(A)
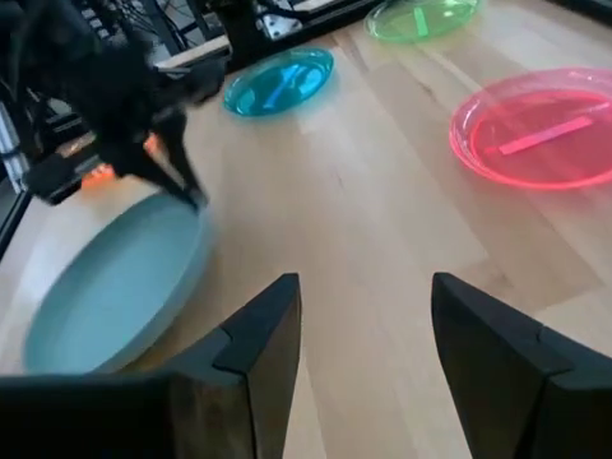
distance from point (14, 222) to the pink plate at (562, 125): 61.9cm.
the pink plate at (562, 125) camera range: 32.2cm.
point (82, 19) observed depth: 30.7cm.
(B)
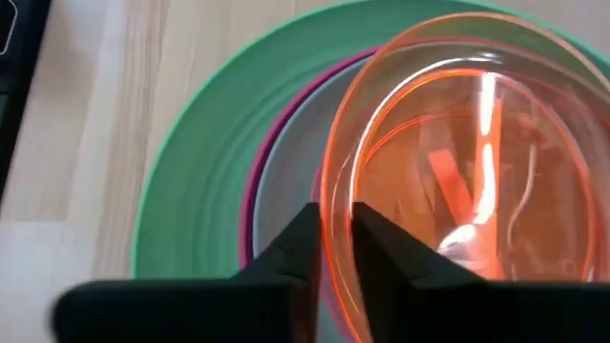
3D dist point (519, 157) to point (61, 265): 24.7cm.
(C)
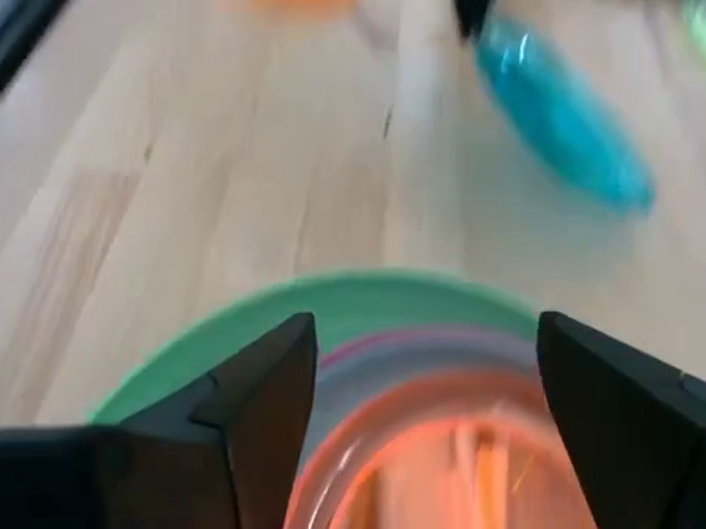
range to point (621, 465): 7.3cm.
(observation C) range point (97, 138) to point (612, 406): 29.4cm.
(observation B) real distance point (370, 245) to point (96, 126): 18.6cm.
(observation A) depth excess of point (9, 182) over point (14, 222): 9.7cm.
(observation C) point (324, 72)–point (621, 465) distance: 32.2cm.
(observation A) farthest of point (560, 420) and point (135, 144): Point (135, 144).
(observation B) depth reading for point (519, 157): 14.6cm.
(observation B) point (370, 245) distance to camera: 8.3cm.
